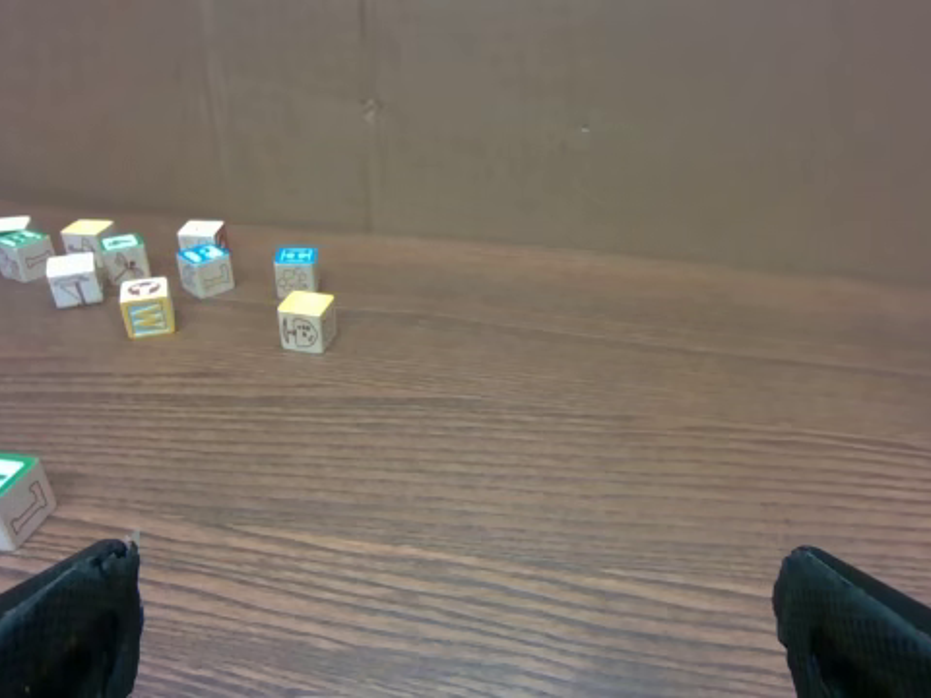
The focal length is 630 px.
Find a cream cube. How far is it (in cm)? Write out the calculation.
Position in the image: (74, 280)
Opposite edges: (69, 254), (78, 306)
Size in the image = √((78 − 69)² + (306 − 254)²) = 53 px
True size ≈ 3.8 cm
Distance = focal length × true size ÷ size in the image = 630 × 3.8 ÷ 53 = 45.2 cm
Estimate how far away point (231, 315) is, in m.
0.47
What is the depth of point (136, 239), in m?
0.50
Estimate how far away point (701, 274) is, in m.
0.57
